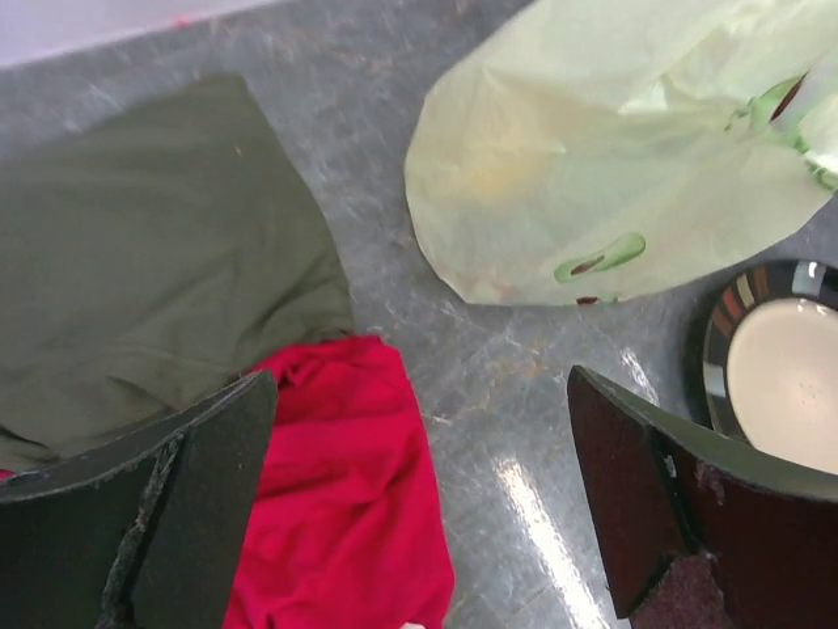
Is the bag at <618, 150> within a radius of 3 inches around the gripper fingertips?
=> no
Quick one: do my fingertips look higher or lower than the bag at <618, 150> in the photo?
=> lower
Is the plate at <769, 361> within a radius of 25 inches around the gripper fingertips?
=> yes
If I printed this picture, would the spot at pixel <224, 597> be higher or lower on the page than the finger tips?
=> lower
